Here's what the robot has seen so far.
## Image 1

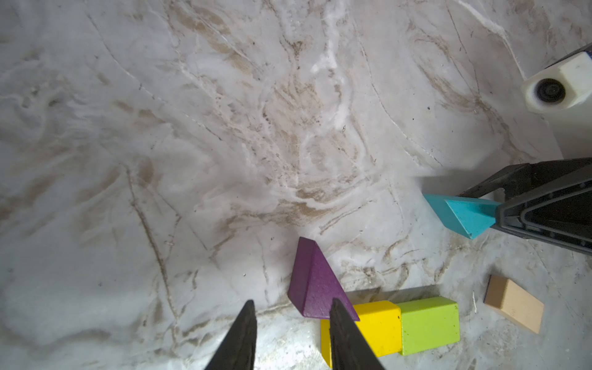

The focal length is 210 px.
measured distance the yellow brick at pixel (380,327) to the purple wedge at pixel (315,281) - 3 inches.
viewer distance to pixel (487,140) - 9 inches.
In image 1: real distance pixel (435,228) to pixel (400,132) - 3 inches.
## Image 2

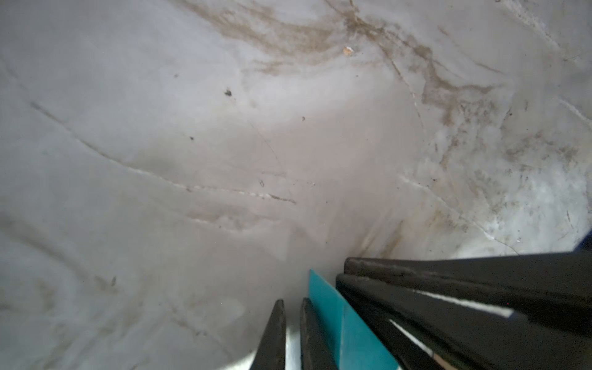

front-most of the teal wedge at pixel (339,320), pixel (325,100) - The teal wedge at pixel (339,320).
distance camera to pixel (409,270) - 3 inches.
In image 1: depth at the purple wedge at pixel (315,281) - 5 inches.
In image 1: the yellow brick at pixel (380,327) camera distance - 6 inches.
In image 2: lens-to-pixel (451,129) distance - 5 inches.
